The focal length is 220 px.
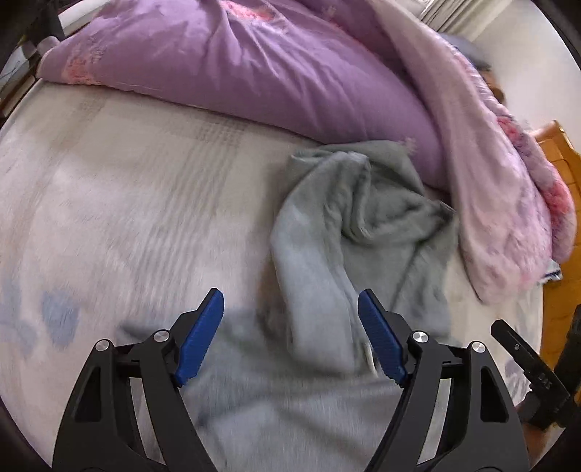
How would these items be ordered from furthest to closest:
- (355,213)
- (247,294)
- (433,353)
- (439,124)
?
(439,124) → (355,213) → (247,294) → (433,353)

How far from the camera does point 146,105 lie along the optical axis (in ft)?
0.65

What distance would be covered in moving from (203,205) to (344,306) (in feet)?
0.52

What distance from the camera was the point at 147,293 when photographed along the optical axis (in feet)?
0.51

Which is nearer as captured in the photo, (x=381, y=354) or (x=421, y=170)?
(x=381, y=354)

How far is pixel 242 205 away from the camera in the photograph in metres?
0.21

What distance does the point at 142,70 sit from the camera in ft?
0.59

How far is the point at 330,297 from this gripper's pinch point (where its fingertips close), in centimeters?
6.7

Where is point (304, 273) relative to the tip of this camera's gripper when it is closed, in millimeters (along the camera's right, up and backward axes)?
(12, 3, -55)

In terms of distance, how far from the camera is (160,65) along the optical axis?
18.4 cm

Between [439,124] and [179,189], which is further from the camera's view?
[439,124]

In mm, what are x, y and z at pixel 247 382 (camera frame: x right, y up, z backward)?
(-37, -127, -161)

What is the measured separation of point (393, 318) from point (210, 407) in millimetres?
170

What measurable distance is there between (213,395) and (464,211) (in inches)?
16.86

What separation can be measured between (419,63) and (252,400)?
0.50m

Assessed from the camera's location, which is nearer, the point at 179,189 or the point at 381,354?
the point at 381,354

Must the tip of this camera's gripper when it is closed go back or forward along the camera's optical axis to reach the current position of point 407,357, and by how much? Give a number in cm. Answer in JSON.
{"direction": "back", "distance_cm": 6.5}

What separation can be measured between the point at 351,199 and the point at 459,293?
26.2 centimetres

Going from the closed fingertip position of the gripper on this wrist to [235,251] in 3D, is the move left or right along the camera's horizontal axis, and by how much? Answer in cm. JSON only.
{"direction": "left", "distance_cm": 4.8}

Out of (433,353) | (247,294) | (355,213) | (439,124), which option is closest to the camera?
(433,353)

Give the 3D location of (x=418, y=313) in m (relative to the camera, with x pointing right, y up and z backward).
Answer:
(0.158, -0.096, -0.232)

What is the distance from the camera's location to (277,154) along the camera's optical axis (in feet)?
0.78

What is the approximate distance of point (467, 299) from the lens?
0.29 meters

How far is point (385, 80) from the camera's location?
244mm

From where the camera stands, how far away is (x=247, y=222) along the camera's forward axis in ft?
0.67

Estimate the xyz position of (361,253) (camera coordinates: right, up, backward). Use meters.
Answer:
(0.075, -0.019, -0.228)

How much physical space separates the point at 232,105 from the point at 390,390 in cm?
38.0
